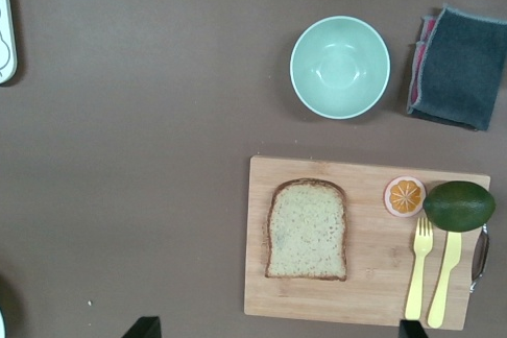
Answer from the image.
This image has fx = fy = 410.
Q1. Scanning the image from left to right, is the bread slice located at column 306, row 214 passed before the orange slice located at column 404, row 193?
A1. Yes.

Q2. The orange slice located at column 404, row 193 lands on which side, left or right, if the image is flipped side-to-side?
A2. Left.

